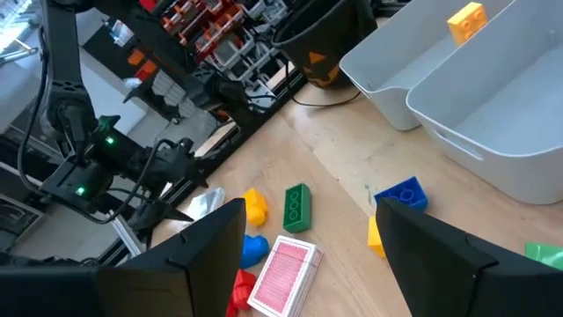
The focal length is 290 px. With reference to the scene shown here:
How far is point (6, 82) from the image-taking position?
397.9 cm

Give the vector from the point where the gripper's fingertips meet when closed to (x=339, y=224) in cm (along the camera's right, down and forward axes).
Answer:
(5.8, 5.9, 23.9)

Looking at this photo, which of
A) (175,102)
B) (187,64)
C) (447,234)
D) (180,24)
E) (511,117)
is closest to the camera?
(447,234)

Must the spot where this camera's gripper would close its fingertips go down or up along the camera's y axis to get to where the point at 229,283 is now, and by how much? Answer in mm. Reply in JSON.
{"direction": "down", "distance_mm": 18}

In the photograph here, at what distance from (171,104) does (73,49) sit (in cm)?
230.3

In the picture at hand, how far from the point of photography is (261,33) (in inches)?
84.87

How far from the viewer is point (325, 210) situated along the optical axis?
0.377 metres

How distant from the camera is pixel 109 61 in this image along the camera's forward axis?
12.813 ft

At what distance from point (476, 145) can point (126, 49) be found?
8.629 ft

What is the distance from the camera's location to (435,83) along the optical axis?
288 millimetres

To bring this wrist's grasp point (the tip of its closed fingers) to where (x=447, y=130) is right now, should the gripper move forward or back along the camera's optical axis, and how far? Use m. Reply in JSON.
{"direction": "forward", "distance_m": 0.125}

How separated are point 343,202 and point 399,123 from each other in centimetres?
12.2

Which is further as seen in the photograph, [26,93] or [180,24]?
[26,93]

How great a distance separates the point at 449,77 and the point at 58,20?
536mm

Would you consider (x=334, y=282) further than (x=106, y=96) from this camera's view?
No

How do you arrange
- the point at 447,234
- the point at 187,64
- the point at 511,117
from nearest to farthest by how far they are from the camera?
the point at 447,234
the point at 511,117
the point at 187,64

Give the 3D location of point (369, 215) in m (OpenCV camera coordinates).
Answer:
(0.100, 0.063, 0.328)

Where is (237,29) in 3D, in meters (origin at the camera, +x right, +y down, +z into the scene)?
(-0.327, -0.957, 2.071)

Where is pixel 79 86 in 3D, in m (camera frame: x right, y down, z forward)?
(-0.305, -0.111, 0.423)

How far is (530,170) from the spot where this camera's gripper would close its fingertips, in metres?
0.180

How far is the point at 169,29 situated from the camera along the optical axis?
199.8cm

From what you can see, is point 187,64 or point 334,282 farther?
point 187,64

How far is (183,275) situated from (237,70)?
225.3 cm

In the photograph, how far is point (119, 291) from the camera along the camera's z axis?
38 mm

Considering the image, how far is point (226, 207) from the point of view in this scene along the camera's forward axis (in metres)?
0.094

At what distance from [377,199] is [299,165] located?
18.6cm

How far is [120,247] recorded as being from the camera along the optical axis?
0.709m
